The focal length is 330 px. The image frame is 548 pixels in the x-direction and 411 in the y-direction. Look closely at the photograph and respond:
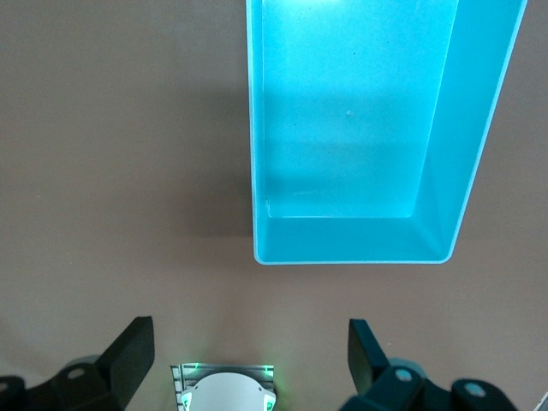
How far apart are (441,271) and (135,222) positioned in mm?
480

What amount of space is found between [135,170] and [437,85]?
1.324 feet

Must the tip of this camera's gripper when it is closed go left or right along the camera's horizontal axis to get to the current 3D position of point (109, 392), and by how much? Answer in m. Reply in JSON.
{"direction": "left", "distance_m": 0.041}

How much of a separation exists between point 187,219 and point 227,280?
0.400 feet

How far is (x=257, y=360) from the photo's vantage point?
0.62 metres

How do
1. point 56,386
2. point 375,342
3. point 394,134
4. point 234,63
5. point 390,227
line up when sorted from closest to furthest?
point 56,386
point 375,342
point 234,63
point 394,134
point 390,227

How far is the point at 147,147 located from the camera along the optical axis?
43.5cm

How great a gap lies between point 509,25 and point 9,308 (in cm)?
78.5

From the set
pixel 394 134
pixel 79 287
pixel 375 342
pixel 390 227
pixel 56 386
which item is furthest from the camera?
pixel 79 287

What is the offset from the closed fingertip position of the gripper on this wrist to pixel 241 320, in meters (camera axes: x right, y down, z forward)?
(-0.048, 0.137, 0.408)

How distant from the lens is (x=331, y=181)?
45.9cm

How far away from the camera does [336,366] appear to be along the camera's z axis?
62.7 centimetres

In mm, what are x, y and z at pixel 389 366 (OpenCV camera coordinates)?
(39, 55, 113)

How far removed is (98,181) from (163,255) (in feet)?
0.47

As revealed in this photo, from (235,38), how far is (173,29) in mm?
71

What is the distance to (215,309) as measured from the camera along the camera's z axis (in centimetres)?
56.0

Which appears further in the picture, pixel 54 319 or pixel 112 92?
pixel 54 319

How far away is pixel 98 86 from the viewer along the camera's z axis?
1.313ft

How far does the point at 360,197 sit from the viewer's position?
470 mm

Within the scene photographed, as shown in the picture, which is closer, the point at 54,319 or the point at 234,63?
the point at 234,63

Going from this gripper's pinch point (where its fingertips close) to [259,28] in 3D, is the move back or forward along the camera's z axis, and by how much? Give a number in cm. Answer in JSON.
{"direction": "forward", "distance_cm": 18.5}

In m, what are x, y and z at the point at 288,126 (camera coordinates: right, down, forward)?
(0.015, -0.103, 0.425)

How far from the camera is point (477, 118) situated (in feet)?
1.11

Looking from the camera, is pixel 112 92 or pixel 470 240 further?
pixel 470 240

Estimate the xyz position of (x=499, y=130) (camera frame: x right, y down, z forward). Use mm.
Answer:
(293, -100, 430)

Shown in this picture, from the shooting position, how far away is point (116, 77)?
1.298 ft

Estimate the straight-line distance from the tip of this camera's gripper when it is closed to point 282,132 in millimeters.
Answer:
308
